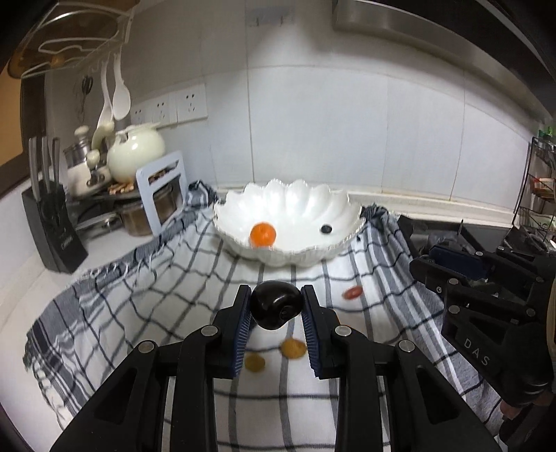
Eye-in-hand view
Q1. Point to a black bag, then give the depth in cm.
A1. not visible

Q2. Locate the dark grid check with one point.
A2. (x=174, y=296)

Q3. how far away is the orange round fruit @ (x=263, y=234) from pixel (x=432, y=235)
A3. approximately 32.4 cm

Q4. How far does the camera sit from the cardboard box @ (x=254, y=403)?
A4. cardboard box not found

